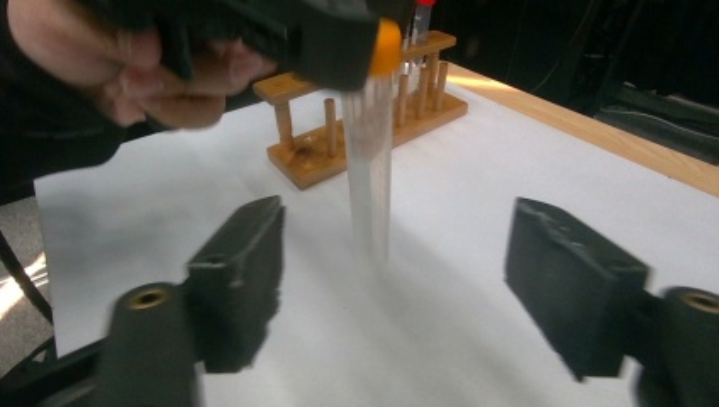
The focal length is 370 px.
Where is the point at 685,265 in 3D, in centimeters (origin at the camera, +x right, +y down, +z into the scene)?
(24.7, 4.7, 27.6)

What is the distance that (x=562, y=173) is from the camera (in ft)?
1.192

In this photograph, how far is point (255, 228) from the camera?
0.081m

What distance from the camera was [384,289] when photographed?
10.50 inches

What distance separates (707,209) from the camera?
1.051ft

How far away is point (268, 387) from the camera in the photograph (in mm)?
216

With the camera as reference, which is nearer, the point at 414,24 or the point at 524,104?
the point at 414,24

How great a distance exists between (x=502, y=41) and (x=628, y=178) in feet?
4.135

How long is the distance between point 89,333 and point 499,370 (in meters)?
0.267

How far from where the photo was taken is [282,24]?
0.303 feet

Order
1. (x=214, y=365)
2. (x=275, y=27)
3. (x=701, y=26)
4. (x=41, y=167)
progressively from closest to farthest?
1. (x=214, y=365)
2. (x=275, y=27)
3. (x=41, y=167)
4. (x=701, y=26)

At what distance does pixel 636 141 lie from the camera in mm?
441

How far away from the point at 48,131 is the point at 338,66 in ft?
0.651

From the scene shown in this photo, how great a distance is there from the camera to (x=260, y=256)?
0.256 ft

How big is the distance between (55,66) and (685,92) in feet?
7.648

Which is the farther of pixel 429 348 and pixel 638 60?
pixel 638 60

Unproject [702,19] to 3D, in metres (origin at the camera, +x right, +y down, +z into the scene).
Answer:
(1.461, -0.779, 1.564)

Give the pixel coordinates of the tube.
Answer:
[368,170]
